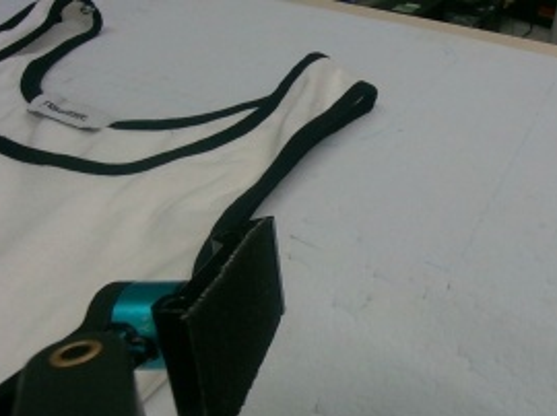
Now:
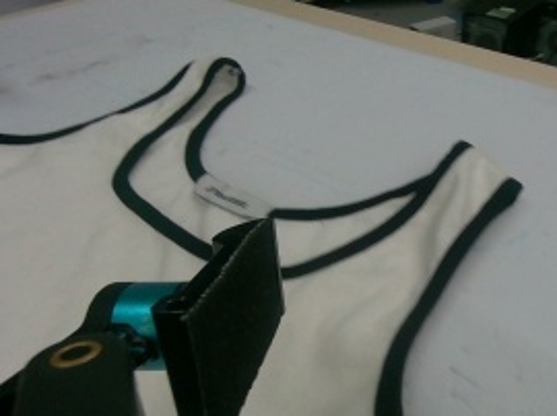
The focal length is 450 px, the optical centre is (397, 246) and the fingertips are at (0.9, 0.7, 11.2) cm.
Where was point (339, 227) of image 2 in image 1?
[188, 133]
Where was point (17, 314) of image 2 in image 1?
out of view
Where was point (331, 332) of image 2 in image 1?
[164, 211]
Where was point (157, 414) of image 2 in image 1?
out of view
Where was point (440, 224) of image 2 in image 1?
[288, 117]
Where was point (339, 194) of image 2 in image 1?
[193, 109]
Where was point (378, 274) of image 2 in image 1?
[223, 165]
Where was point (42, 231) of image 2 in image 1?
out of view
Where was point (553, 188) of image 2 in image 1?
[413, 98]
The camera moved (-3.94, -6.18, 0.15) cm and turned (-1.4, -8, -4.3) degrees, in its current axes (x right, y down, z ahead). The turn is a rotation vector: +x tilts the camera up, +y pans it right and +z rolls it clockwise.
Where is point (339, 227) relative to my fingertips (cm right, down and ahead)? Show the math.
Same point in image 1: (188, 133)
Lens distortion: small
Without the rotation = (188, 133) rotated by (1.4, 8, 4.3) degrees = (268, 115)
Disparity in y = 115 − 227 = -112 px
Pixels from centre = 115 − 246 = -131 px
Depth = (focal length × move down − pixels from centre × move ahead) / disparity = (450 × (-6.18) − (-131) × 0.15) / (-112) = (-2781 − (-19.65)) / (-112) = -2761.35 / (-112) = 24.7 cm
Right of the camera = (x − centre x) × depth / focal length = (339 − 397) × 24.7 / 450 = -3.2 cm
Down from the camera = (y − centre y) × depth / focal length = (227 − 246) × 24.7 / 450 = -1.0 cm
From the fingertips = (right, down, depth) − fingertips = (-3.2, -1.0, 24.7) − (0.9, 0.7, 11.2) = (-4.1, -1.7, 13.5) cm
Between the fingers? no
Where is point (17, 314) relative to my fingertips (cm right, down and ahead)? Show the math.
Same point in image 1: out of view, so can't triangulate
Depth ≈ 20.0 cm
Right of the camera ≈ -17.1 cm
Down from the camera ≈ 3.0 cm
From the fingertips = (right, down, depth) − fingertips = (-17.1, 3.0, 20.0) − (0.9, 0.7, 11.2) = (-18.0, 2.3, 8.8) cm
Between the fingers? no
